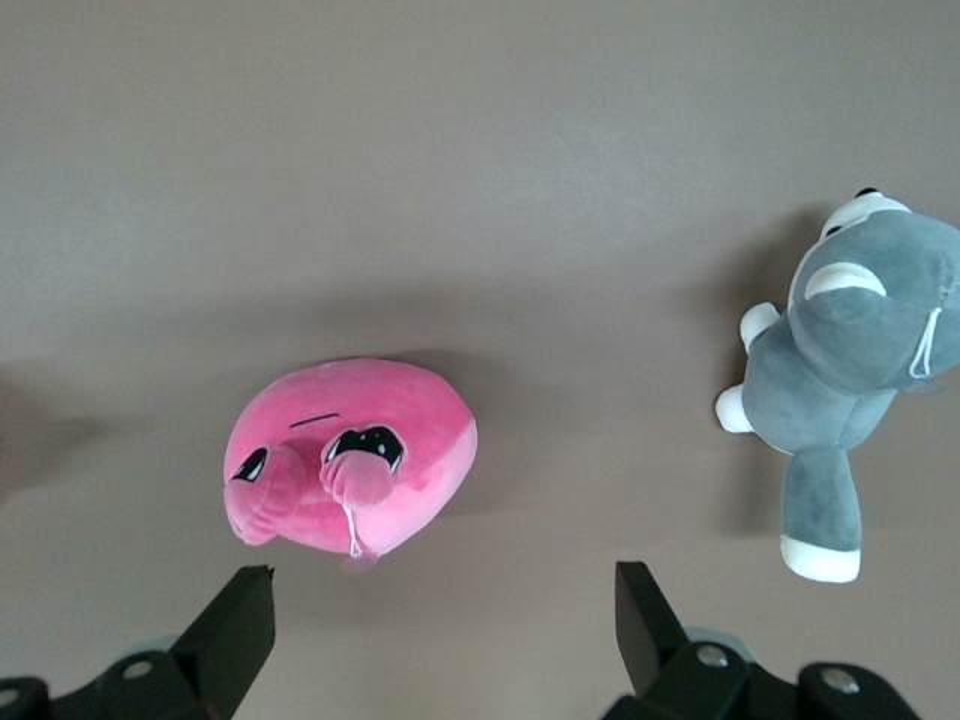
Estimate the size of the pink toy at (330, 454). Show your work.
Physical size ≈ 16.8 cm
Opposite edges: (234, 428), (456, 488)
Size in the image = √((456 − 234)² + (488 − 428)²) = 230 px
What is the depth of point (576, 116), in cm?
45.9
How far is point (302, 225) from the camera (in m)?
0.484
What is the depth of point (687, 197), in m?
0.469
